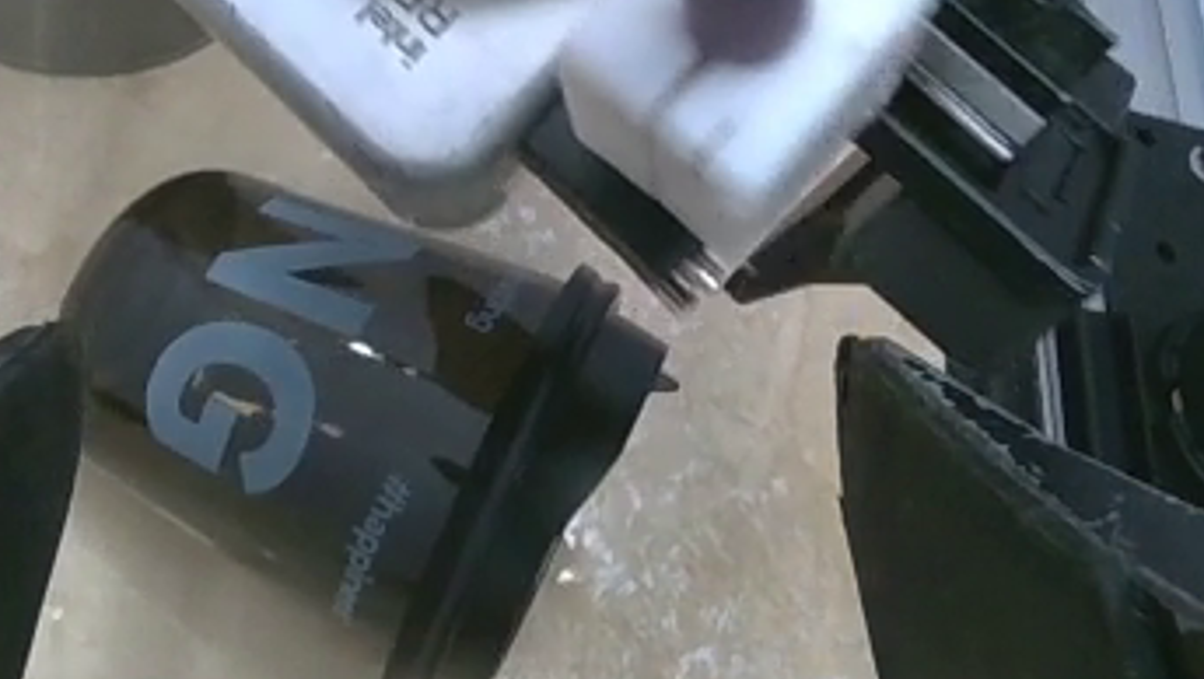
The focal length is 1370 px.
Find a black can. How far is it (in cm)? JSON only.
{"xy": [362, 404], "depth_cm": 24.0}
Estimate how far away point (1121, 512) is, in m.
0.097
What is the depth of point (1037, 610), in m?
0.094
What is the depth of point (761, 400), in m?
0.349
